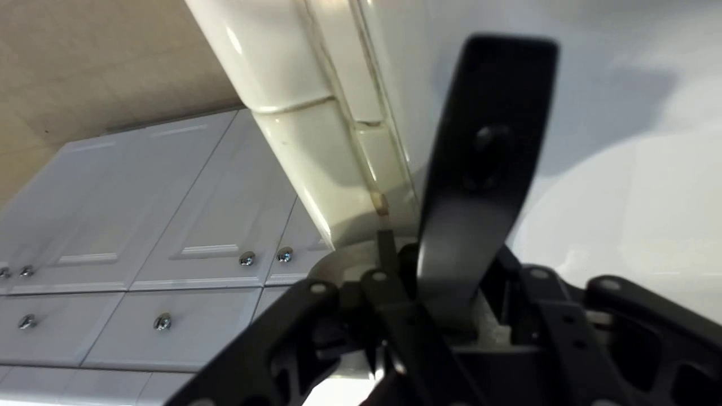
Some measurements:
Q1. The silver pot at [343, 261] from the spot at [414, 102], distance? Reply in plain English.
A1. The segment joining the silver pot at [343, 261] and the spot at [414, 102] has a length of 73 mm.

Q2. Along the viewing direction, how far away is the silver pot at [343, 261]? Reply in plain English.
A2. The distance from the camera to the silver pot at [343, 261] is 177 mm.

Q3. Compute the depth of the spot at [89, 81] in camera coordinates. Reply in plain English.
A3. In this image, the depth of the spot at [89, 81] is roughly 1383 mm.

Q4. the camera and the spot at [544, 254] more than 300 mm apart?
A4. Yes.

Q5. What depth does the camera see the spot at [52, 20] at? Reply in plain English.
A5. Measured from the camera, the spot at [52, 20] is 1244 mm away.

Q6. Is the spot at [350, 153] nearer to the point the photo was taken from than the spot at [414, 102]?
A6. No.

